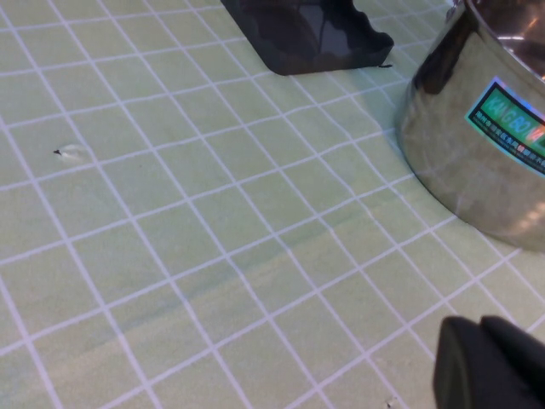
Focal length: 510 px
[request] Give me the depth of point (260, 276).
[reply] ~32.0 cm
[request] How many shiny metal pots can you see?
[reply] Just one.
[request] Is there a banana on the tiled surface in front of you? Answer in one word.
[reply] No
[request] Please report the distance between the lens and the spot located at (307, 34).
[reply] ~49.7 cm
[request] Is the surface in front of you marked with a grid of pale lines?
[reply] Yes, pale lines divide the surface into a grid of tiles.
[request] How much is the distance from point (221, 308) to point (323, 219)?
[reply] ~10.5 cm
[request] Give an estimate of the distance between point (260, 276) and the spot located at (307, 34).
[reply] ~27.8 cm
